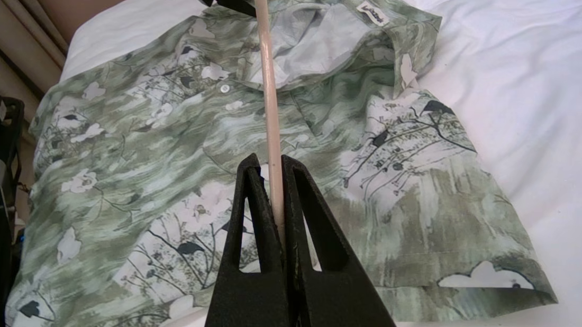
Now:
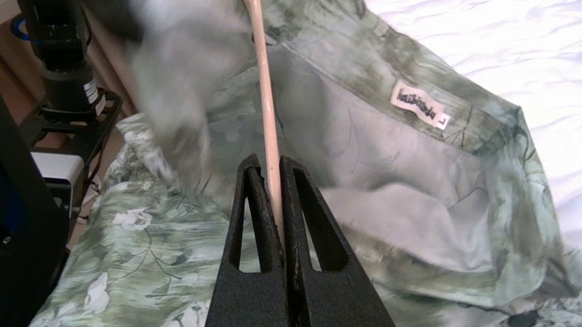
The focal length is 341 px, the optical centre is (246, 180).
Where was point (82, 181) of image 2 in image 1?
[9, 183]
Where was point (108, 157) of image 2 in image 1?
[27, 158]
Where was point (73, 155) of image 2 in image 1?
out of view
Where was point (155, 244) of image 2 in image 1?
[107, 193]
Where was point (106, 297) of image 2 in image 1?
[78, 243]
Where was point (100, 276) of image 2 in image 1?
[65, 233]
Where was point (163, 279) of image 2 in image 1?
[124, 215]
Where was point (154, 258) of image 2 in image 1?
[110, 204]
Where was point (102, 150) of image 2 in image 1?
[19, 152]
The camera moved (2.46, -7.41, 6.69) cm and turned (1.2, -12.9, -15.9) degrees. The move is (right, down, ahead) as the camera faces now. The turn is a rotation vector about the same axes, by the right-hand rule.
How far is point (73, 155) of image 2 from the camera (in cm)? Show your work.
Match in image 1: out of view, so can't triangulate
Estimated depth ≈ 55.3 cm
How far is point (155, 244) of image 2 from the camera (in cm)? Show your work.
Match in image 1: (107, 193)
Lens distortion: small
Corrected for the turn = (107, 193) rotated by (-1.2, 12.9, 15.9) degrees = (190, 173)
Parallax in y = 173 - 244 = -71 px
Pixels from centre = 173 - 180 = -7 px
Depth = (focal length × move down - pixels from centre × move ahead) / parallax = (341 × (-7.41) - (-7) × 6.69) / (-71) = (-2526.81 - (-46.83)) / (-71) = -2479.98 / (-71) = 34.9 cm
